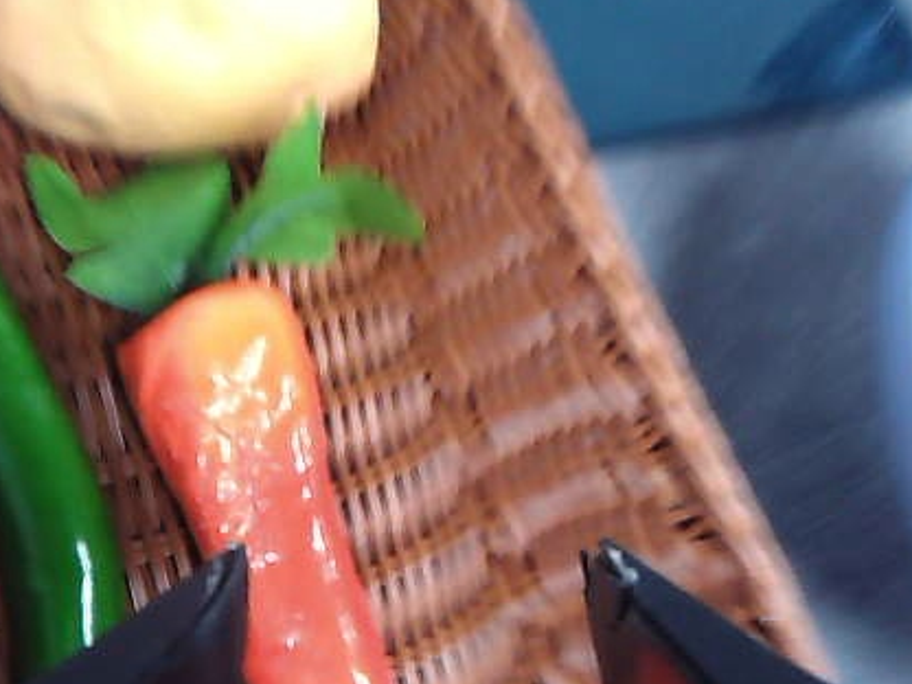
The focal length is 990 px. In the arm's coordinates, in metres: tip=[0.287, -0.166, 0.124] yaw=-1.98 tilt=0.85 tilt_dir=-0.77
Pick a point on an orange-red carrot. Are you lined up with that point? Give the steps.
Orange-red carrot: pixel (279, 553)
Where the gripper would land if it went straight down: (241, 682)
Error right in the image ~ -0.002 m
Error up in the image ~ 0.021 m
Image right, in the arm's axes = (cos(yaw), sin(yaw)) = (cos(-1.98), sin(-1.98)) = (-0.398, -0.917)
Image up, in the arm's axes = (-sin(yaw), cos(yaw)) = (0.917, -0.398)
Move = error right * image right + error up * image up = -0.002 * (-0.398, -0.917) + 0.021 * (0.917, -0.398) = (0.020, -0.007) m
New position = tip + move = (0.287, -0.166) + (0.020, -0.007) = (0.307, -0.173) m
Length of the move = sqrt(0.020**2 + (-0.007)**2) = 0.021 m
Lined up (within 0.02 m)? 0.021 >= 0.02, so no
